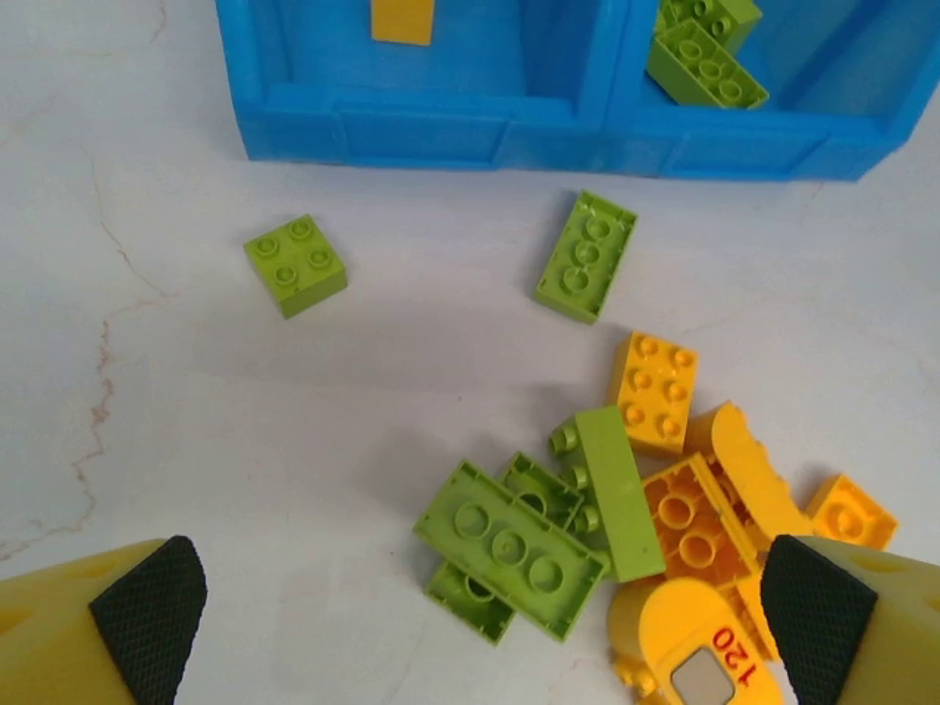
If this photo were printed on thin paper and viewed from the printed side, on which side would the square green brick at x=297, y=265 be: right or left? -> Left
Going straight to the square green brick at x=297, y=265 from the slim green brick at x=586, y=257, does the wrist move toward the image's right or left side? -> Left
